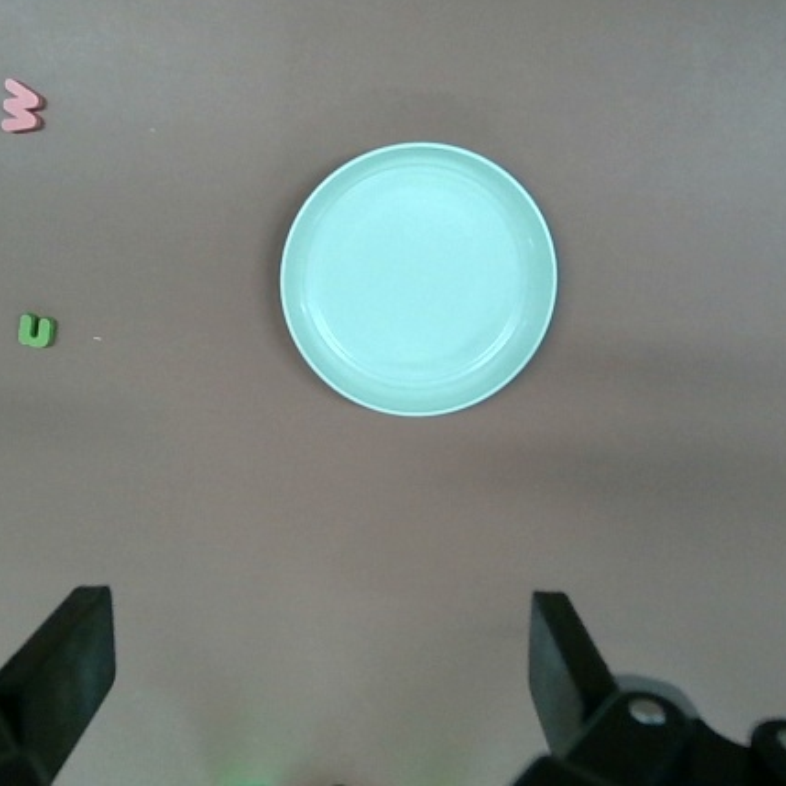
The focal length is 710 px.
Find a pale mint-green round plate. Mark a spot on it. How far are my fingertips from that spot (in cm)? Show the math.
Where the fingertips would meet: pixel (328, 607), depth ≈ 16.4 cm
Pale mint-green round plate: pixel (416, 264), depth ≈ 52.6 cm
Forward = object depth - fingertip depth = 52.6 - 16.4 = 36.2 cm
Right of the fingertips ≈ 4.2 cm
Down from the fingertips ≈ -12.2 cm
Total distance = √(forward² + right² + down²) = √(36.2² + 4.2² + (-12.2)²) = 38.4 cm
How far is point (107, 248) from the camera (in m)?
0.53
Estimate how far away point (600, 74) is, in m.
0.50
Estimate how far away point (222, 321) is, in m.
0.54
